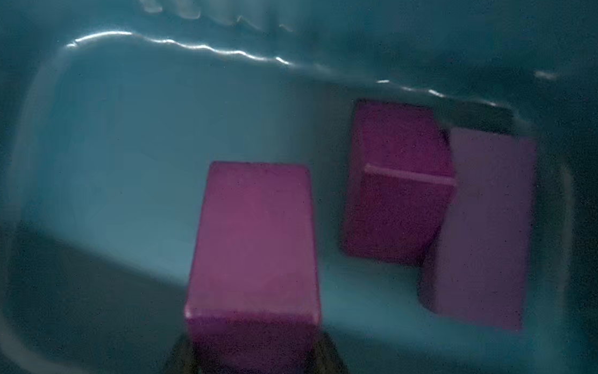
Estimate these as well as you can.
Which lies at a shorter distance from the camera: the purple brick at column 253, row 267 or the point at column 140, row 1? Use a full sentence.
For the purple brick at column 253, row 267 versus the point at column 140, row 1, closer to the camera is the purple brick at column 253, row 267.
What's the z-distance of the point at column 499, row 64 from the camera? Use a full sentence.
The camera depth at the point at column 499, row 64 is 12.9 centimeters.
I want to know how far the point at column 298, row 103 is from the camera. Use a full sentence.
The point at column 298, row 103 lies at roughly 14.7 centimeters from the camera.
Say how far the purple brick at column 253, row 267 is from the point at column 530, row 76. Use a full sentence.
The Euclidean distance from the purple brick at column 253, row 267 to the point at column 530, row 76 measures 11.2 centimeters.
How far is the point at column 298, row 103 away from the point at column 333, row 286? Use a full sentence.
The Euclidean distance from the point at column 298, row 103 to the point at column 333, row 286 measures 6.9 centimeters.
